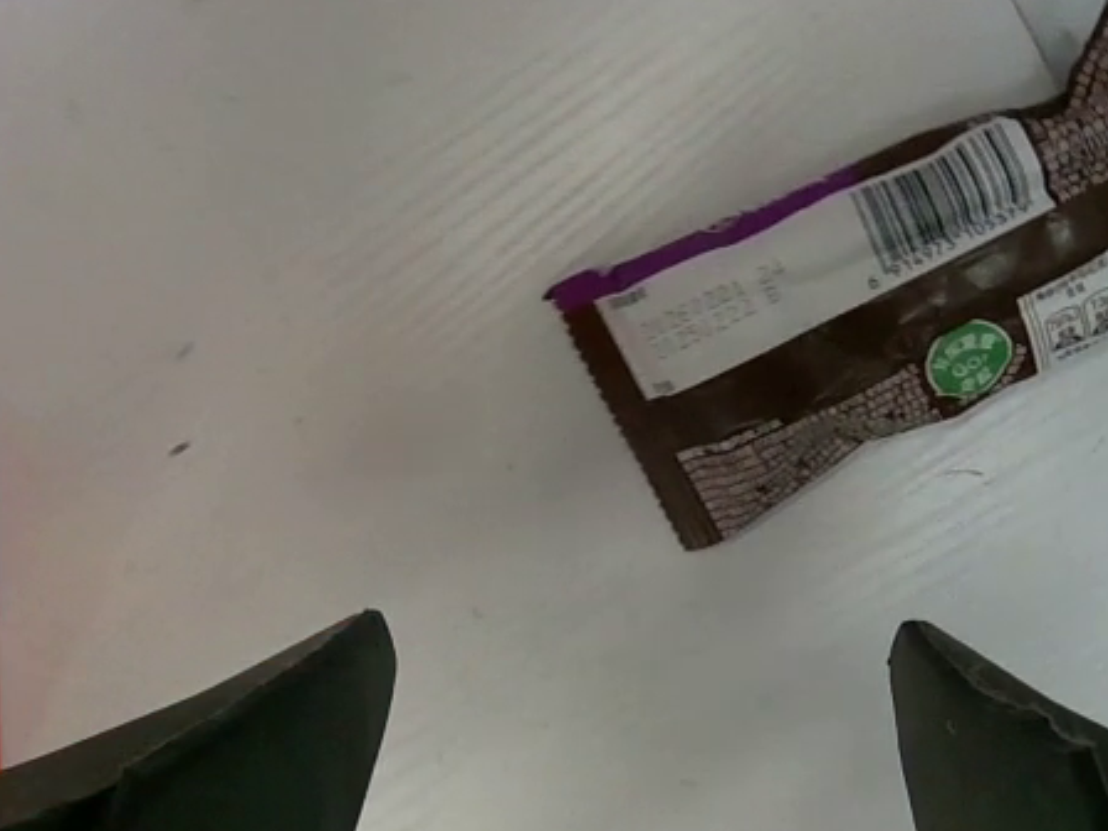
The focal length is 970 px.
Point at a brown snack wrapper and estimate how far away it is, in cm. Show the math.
Location: (869, 305)
Opposite edges: (877, 153), (998, 391)
Size in pixels = √((998 − 877)² + (391 − 153)²) = 267 px
Physical size ≈ 5.0 cm
Distance from the camera = focal length × physical size / size in pixels = 970 × 5.0 / 267 = 18.2 cm
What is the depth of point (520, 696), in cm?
23.0
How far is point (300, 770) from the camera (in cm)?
11.5
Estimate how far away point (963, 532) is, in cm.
21.3
